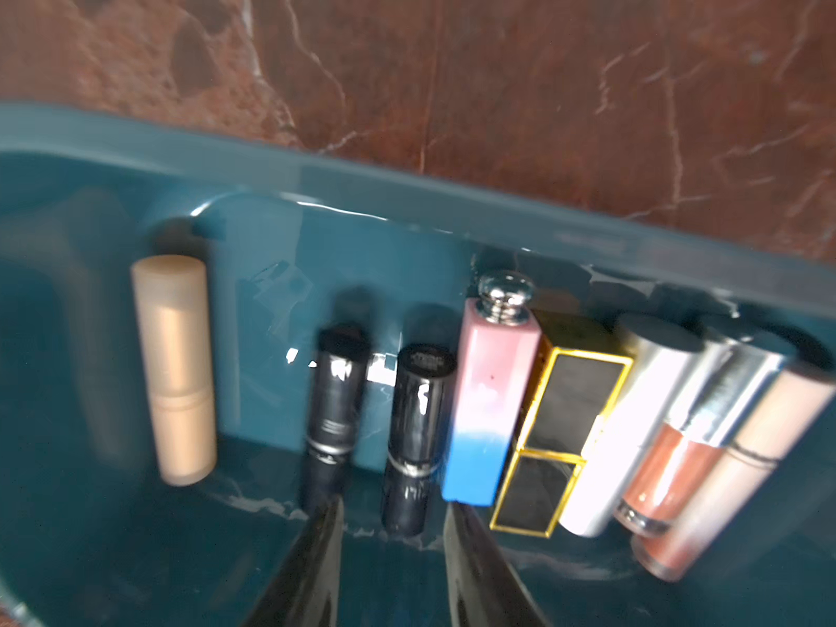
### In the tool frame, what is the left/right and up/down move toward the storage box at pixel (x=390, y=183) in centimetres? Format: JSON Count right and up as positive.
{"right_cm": -0.1, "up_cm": 8.2}

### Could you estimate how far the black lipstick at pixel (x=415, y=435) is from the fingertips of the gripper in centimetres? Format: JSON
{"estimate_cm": 2.8}

